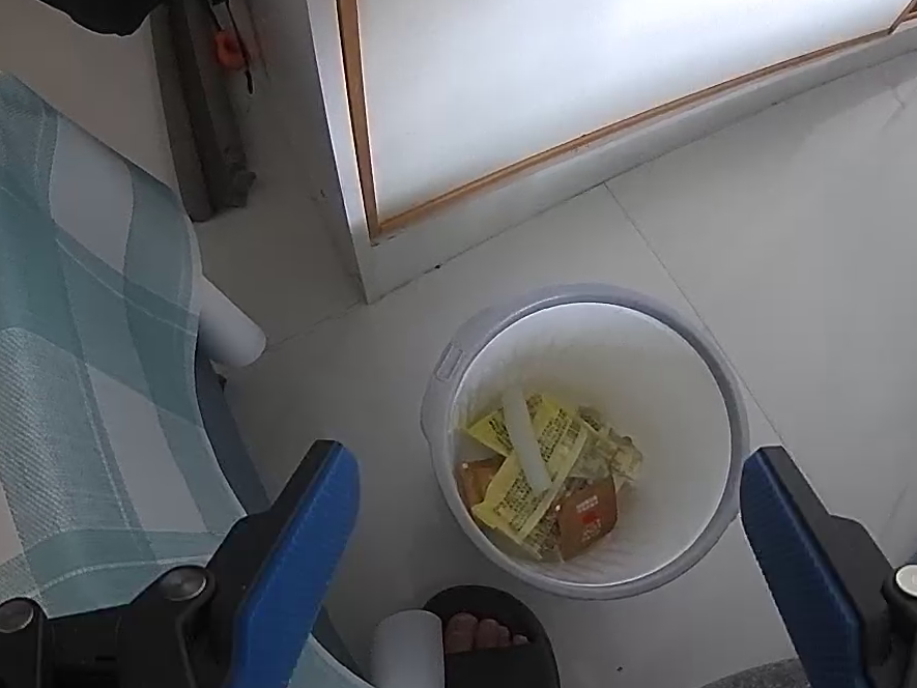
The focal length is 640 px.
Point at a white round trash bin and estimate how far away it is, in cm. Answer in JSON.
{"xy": [606, 348], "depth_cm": 46.5}
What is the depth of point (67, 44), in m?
0.676
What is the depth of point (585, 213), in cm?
67.1
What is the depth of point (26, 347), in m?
0.157
